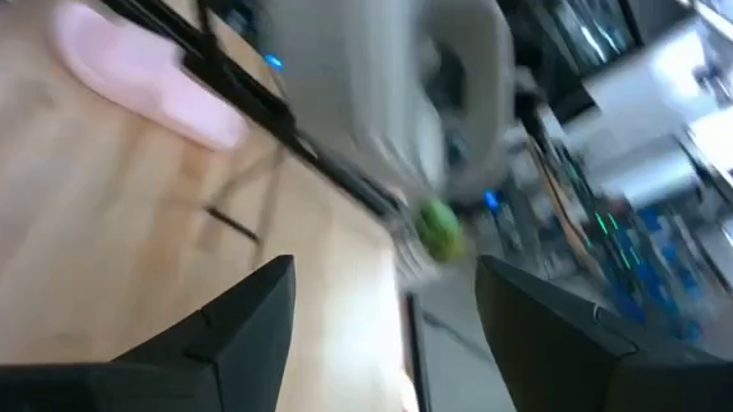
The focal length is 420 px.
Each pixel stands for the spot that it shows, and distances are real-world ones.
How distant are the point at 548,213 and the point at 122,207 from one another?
3703mm

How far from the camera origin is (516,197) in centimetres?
380.5

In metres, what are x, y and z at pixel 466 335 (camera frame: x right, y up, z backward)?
(0.699, -0.911, -2.956)

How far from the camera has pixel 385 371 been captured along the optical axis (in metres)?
0.416

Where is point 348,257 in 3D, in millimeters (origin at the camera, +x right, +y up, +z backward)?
(-20, -57, -460)

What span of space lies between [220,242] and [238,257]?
0.099ft

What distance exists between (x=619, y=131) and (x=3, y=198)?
506.5 centimetres

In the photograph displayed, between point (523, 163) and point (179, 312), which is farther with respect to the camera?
point (523, 163)

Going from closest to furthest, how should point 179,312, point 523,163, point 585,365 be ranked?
1. point 585,365
2. point 179,312
3. point 523,163

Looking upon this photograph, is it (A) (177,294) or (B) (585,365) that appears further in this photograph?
(A) (177,294)

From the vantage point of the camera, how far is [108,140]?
0.456m

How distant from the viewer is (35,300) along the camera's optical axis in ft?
1.100

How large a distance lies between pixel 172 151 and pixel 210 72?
17.1cm

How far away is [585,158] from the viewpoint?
14.196ft

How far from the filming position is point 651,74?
426.5 cm

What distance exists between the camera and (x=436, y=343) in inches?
101.80

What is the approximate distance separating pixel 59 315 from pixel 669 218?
5085 mm

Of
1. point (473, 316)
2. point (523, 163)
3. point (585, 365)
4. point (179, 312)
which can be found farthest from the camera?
point (523, 163)

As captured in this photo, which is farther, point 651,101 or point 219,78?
point 651,101

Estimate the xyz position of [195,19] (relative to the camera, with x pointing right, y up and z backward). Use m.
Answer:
(-0.277, 0.301, -0.659)

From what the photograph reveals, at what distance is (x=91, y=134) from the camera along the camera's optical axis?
44.2cm

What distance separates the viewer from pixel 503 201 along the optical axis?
3.888 metres

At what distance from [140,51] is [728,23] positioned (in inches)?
172.44
